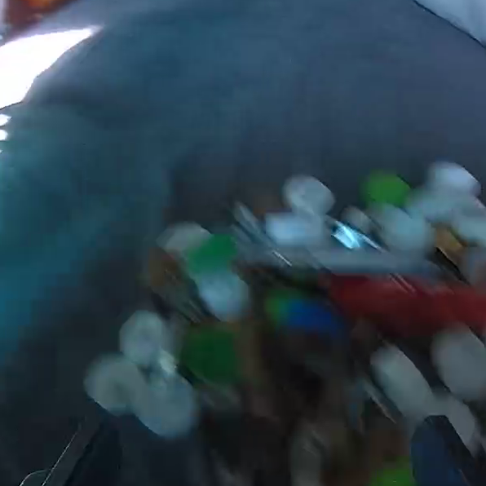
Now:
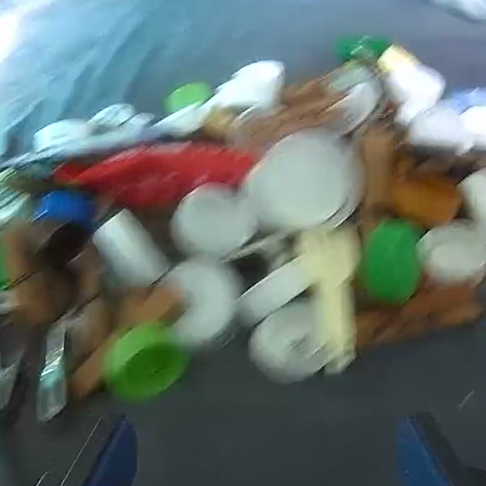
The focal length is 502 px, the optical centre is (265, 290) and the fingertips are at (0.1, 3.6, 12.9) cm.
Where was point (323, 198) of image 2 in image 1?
out of view
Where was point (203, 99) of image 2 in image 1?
[409, 201]
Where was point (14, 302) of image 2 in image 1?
[254, 409]
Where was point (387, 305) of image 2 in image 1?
out of view
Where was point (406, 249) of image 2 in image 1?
out of view
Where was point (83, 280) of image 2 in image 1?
[324, 392]
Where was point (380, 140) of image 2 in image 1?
out of view
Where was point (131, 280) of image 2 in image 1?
[413, 419]
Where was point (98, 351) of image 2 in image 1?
[352, 469]
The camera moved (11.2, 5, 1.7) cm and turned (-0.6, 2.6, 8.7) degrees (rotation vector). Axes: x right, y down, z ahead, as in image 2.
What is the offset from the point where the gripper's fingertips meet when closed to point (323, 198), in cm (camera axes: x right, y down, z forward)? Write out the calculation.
Match in image 1: out of view, so can't triangulate
Estimated depth: about 20.0 cm
Right of the camera = (x - centre x) * depth / focal length = (323 - 265) * 20.0 / 502 = 2.3 cm
Down from the camera = (y - centre y) * depth / focal length = (198 - 290) * 20.0 / 502 = -3.7 cm
Offset = (right, down, depth) - fingertips = (2.3, -3.7, 20.0) - (0.1, 3.6, 12.9) = (2.2, -7.3, 7.1) cm
Between the fingers? no
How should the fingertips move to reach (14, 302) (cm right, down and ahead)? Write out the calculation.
Match in image 1: (254, 409)
Lens distortion: too large to triangulate
Estimated depth: about 22.2 cm
Right of the camera: about -12.2 cm
Down from the camera: about 0.6 cm
Offset = (right, down, depth) - fingertips = (-12.2, 0.6, 22.2) - (0.1, 3.6, 12.9) = (-12.3, -3.0, 9.3) cm
Between the fingers? no
